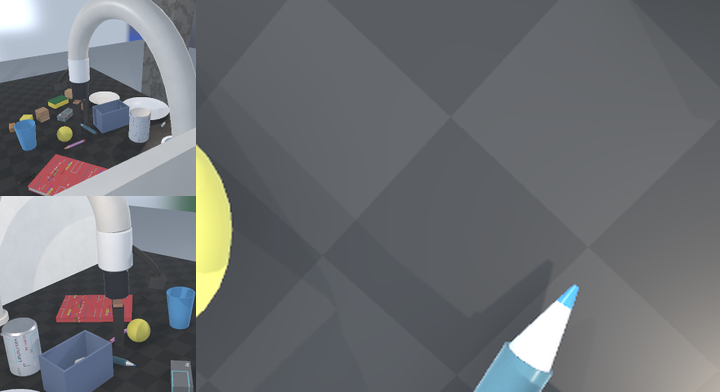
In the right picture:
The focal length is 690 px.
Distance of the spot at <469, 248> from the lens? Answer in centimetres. Its depth is about 17.9 cm.
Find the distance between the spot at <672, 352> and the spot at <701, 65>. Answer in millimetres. It comes to 72 mm.
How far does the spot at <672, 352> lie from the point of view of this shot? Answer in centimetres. Somewhere near 18.6 cm.
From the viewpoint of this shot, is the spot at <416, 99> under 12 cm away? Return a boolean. False
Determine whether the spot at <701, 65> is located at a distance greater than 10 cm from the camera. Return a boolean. True
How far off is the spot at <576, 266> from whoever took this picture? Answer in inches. Depth: 7.2 in.
